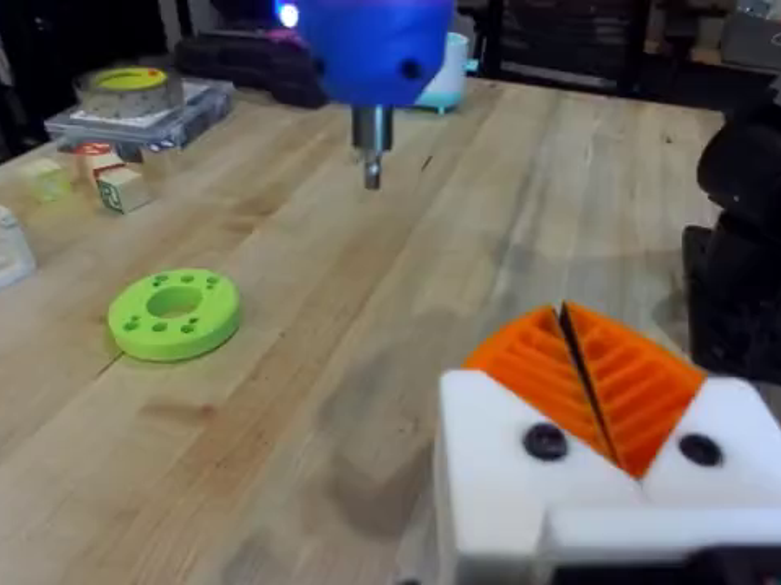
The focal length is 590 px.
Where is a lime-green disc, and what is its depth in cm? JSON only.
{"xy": [173, 316], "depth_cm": 43.5}
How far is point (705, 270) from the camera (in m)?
0.474
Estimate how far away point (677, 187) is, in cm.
65.4
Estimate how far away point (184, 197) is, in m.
0.587
